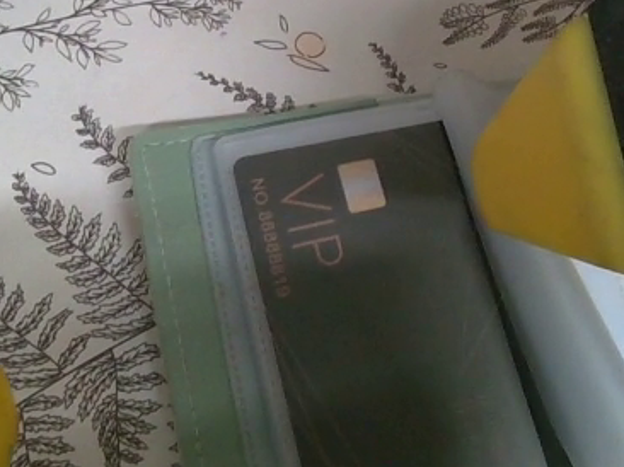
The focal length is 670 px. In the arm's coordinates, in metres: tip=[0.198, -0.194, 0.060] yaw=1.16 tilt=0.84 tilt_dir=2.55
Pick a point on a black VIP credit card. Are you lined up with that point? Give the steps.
Black VIP credit card: pixel (420, 454)
Spot straight below the gripper: (305, 394)
Gap right in the picture ~ 0.023 m
Gap up in the picture ~ -0.012 m
Picture right, in the arm's axes = (cos(yaw), sin(yaw)) = (cos(1.16), sin(1.16)) = (0.399, 0.917)
Picture up, in the arm's axes = (-sin(yaw), cos(yaw)) = (-0.917, 0.399)
Move = gap right * picture right + gap up * picture up = 0.023 * (0.399, 0.917) + (-0.012) * (-0.917, 0.399) = (0.020, 0.016) m
Target = tip + move = (0.198, -0.194) + (0.020, 0.016) = (0.218, -0.178) m
Distance to move = sqrt(0.020**2 + 0.016**2) = 0.026 m
Lined up (within 0.02 m)? 0.026 >= 0.02, so no
